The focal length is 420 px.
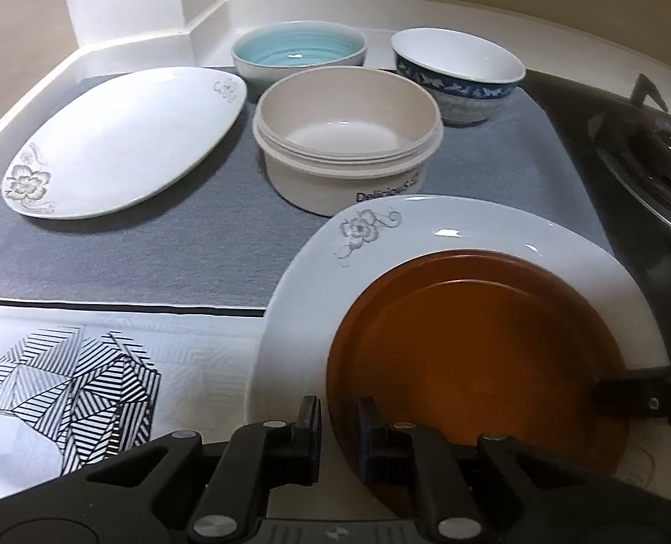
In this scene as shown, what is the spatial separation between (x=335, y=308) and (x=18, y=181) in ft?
0.98

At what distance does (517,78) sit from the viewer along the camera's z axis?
29.3cm

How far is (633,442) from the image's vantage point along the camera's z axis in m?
0.15

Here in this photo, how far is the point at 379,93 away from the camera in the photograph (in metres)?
0.30

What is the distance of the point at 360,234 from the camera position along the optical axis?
220mm

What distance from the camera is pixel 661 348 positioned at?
17.1 cm

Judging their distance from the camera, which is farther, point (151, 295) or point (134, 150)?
point (134, 150)

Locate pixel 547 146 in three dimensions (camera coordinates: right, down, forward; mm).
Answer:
(175, -108, 305)

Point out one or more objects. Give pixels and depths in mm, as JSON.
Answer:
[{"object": "grey mat", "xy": [128, 250], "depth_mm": 251}, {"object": "oval plate", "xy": [128, 141], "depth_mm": 321}, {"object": "white counter", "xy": [140, 52], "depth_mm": 398}, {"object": "large white plate", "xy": [464, 234], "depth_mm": 228}]

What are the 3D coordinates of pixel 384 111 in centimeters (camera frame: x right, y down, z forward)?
(3.7, -12.5, 30.4)

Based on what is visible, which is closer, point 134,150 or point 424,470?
point 424,470

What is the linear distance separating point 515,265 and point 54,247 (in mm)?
303

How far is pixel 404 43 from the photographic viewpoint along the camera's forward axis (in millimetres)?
333

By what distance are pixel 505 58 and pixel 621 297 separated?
254mm

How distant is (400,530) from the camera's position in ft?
0.19

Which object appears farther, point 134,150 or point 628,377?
point 134,150

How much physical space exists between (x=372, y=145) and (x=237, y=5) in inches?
14.16

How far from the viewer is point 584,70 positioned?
0.48 metres
